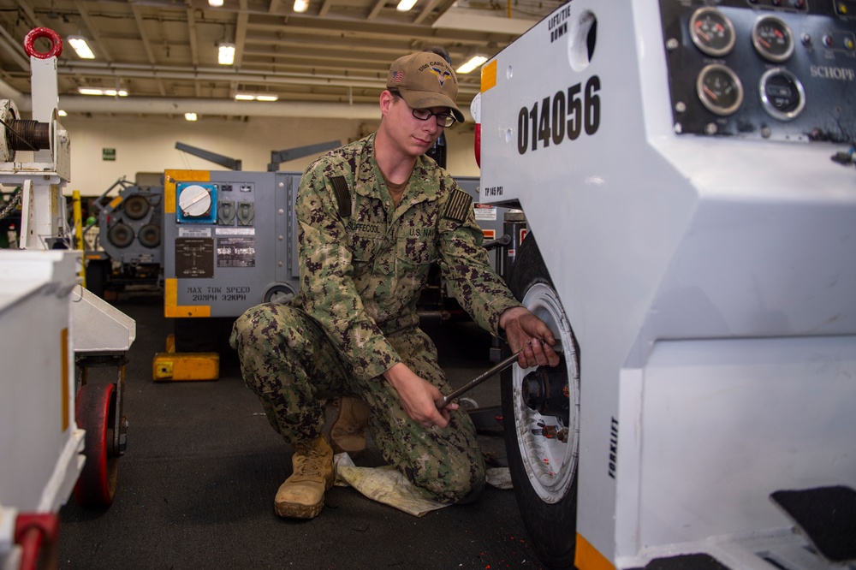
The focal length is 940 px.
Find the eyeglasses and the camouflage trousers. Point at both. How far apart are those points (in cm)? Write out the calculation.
Eyeglasses: pixel (429, 113), depth ≈ 279.4 cm
Camouflage trousers: pixel (326, 375), depth ≈ 295.9 cm
Offset in the image plane ≈ 85.9 cm
Depth offset = 295.9 - 279.4 = 16.5 cm
Total distance = √(offset in the image plane² + depth offset²) = √(85.9² + 16.5²) = 87.5 cm
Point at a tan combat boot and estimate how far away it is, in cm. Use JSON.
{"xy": [306, 481], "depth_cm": 277.3}
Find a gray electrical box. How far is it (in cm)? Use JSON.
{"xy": [243, 240], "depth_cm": 450.6}
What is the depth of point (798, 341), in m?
1.966
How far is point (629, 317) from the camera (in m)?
1.905
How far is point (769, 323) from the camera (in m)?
1.914
